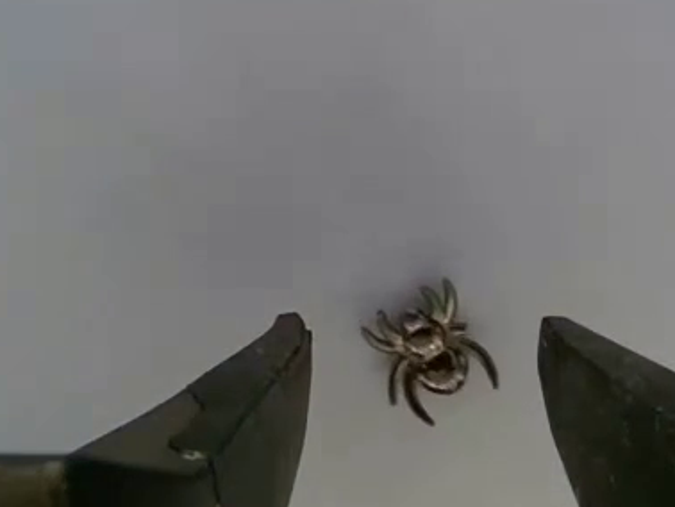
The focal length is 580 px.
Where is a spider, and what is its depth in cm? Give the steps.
Location: (429, 349)
Edge pixels: (388, 376), (469, 334)
Size in pixels = sqrt((469 - 388)^2 + (376 - 334)^2) = 91 px
Real size ≈ 2.2 cm
Distance = focal length * real size / size in pixels = 580 * 2.2 / 91 = 14.0 cm
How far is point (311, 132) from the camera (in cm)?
12.3
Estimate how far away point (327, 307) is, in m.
0.13
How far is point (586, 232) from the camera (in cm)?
13.7
